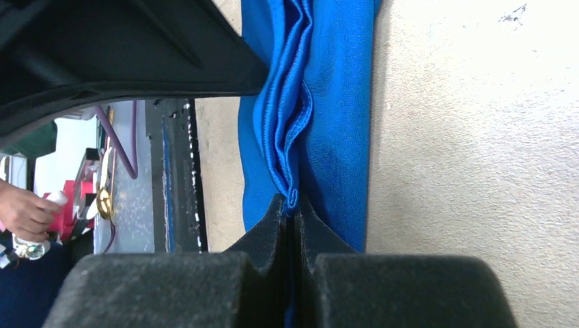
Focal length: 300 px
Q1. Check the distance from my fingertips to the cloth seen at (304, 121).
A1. The gap is 3.9 centimetres.

